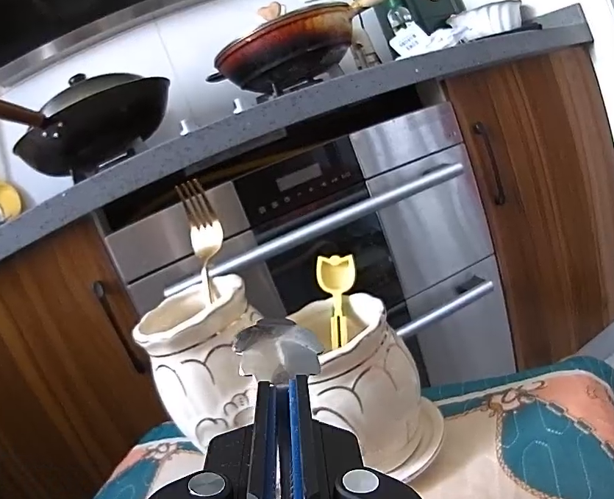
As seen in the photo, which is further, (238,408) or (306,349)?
(238,408)

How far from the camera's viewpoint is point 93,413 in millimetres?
616

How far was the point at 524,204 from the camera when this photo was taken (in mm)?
784

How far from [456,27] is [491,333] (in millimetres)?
640

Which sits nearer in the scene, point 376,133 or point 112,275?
point 112,275

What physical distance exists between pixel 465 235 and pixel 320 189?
274 mm

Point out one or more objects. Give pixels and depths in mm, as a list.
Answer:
- yellow pick (334, 276): 290 mm
- holder (209, 377): 261 mm
- steel oven (394, 238): 716 mm
- gold fork (203, 238): 335 mm

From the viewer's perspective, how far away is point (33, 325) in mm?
575

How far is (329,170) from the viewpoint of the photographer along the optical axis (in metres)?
0.672

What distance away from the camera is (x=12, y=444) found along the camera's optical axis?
22.91 inches

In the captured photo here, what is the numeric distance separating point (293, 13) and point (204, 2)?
1.536 ft

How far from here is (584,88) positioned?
802mm

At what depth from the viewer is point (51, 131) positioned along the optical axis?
692 mm

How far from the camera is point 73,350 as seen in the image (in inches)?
23.50

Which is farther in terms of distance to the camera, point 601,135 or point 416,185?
point 601,135

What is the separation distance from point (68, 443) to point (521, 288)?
86.0 cm

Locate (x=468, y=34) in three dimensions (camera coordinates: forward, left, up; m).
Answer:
(0.825, -0.336, 0.448)

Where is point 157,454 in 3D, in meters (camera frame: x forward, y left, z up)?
(0.386, 0.142, -0.195)
